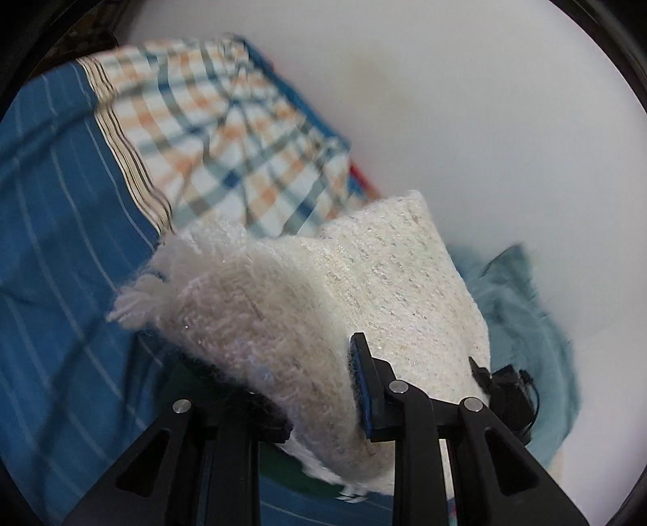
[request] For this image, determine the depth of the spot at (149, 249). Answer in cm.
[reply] Roughly 22.8 centimeters
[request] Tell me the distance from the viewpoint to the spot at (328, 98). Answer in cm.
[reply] Roughly 58.9 centimeters
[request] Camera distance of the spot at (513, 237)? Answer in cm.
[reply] Roughly 65.8 centimeters
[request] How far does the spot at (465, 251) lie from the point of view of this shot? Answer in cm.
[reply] Roughly 71.8 centimeters
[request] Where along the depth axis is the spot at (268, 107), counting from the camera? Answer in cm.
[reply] Roughly 48.8 centimeters
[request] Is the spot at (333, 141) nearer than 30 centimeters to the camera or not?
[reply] No
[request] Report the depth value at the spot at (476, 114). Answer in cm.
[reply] Roughly 48.2 centimeters
